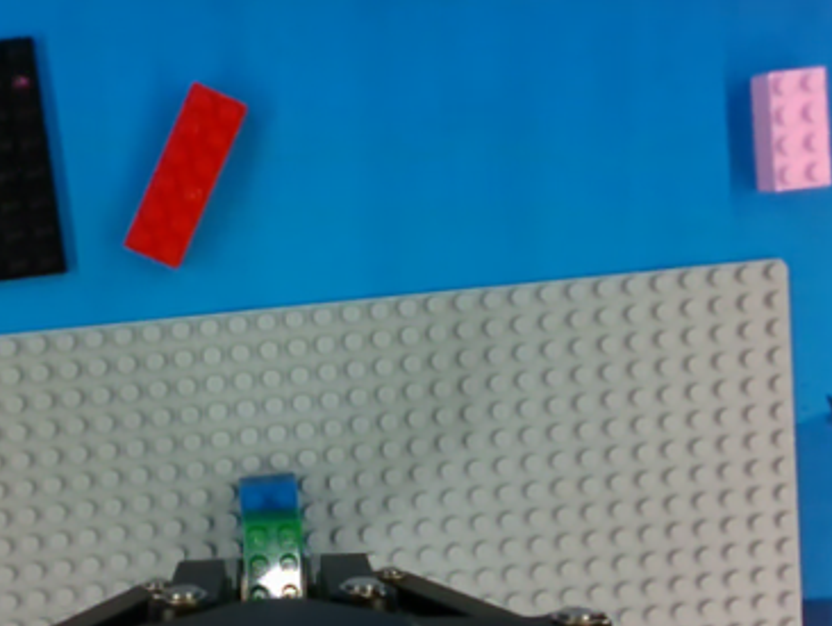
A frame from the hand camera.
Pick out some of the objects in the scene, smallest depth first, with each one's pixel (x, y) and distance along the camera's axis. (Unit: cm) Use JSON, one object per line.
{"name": "red lego brick", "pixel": [198, 146], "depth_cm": 27.2}
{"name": "pink lego brick", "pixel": [789, 108], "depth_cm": 27.9}
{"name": "blue lego brick", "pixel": [264, 495], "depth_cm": 28.1}

